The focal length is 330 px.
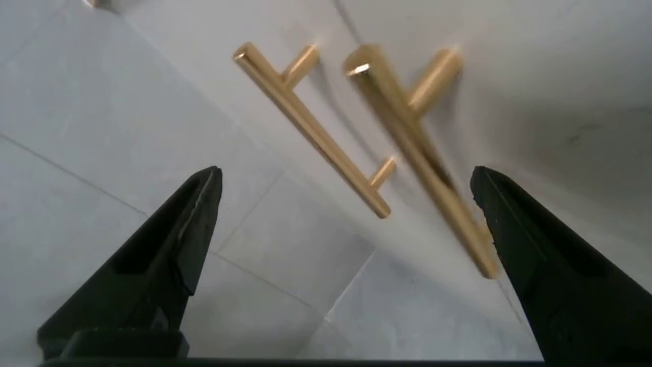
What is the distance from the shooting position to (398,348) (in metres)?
0.703

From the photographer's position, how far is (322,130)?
21.0 centimetres

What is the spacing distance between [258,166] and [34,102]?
323mm

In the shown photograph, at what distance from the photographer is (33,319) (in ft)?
1.695

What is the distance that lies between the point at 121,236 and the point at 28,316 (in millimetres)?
178

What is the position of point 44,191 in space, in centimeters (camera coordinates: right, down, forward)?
(-40.0, 1.0, 46.8)

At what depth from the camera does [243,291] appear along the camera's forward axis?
0.709 metres

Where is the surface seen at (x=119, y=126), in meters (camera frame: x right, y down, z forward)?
(-0.303, -0.084, 0.485)

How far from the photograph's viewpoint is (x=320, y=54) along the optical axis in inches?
7.57

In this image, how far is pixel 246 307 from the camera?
72.7 centimetres

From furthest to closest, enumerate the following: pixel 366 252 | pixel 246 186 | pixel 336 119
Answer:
pixel 366 252, pixel 246 186, pixel 336 119

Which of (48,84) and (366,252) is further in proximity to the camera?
(366,252)

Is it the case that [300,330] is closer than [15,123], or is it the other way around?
[15,123]

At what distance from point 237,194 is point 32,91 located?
32.3 cm

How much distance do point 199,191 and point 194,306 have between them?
63.3cm

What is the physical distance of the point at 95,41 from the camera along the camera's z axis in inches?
17.14

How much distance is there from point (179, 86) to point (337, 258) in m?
0.529

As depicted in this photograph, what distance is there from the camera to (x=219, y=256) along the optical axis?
25.45 inches

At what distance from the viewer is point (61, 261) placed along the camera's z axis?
51.0 centimetres

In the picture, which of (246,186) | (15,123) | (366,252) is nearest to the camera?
(15,123)

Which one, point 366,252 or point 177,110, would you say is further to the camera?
point 366,252

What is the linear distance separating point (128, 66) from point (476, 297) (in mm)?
600

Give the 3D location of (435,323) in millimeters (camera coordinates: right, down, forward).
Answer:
(226, 288, 683)
